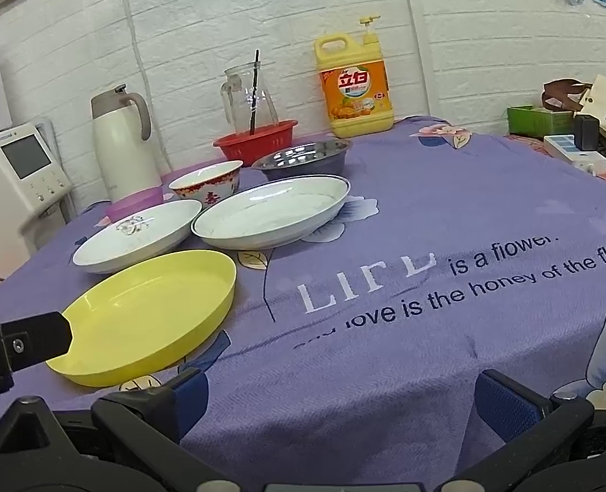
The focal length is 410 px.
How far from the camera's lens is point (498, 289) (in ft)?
0.814

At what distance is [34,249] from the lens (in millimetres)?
838

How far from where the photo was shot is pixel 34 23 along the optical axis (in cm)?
81.7

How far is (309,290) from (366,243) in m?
0.084

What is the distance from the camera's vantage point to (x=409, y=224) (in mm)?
375

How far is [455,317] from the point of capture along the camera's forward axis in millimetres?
235

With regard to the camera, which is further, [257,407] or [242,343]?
[242,343]

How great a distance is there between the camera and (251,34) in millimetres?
894

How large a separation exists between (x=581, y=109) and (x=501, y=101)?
239 millimetres

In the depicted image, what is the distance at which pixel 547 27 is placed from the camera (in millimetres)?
892

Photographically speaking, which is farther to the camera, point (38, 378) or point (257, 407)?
point (38, 378)

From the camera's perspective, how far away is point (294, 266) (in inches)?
14.10

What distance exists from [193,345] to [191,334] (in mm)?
11

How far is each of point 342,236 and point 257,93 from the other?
0.550m

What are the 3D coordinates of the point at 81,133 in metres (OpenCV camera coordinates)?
(-0.575, -0.292, 0.943)

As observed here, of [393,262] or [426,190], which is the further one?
[426,190]

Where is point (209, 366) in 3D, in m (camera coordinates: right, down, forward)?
(-0.060, 0.074, 0.248)

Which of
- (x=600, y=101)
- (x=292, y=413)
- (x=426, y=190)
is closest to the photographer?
(x=292, y=413)

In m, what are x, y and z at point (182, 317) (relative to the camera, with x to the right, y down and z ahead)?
(-0.096, 0.055, 0.318)

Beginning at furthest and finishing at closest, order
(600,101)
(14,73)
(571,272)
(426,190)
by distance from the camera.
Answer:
(14,73) > (600,101) > (426,190) > (571,272)

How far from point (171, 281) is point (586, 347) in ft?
1.149

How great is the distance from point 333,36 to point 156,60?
0.423m

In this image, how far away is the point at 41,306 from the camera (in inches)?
16.83
